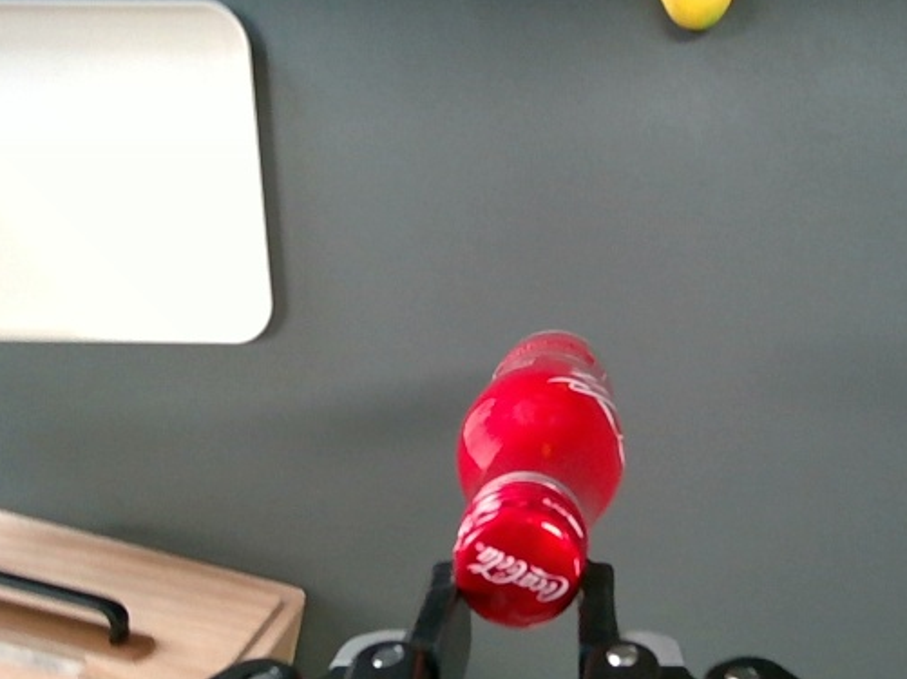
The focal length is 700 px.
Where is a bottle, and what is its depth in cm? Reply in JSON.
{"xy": [538, 453], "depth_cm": 16.9}
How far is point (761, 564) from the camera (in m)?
0.626
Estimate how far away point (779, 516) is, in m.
0.616
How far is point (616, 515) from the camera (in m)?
0.617
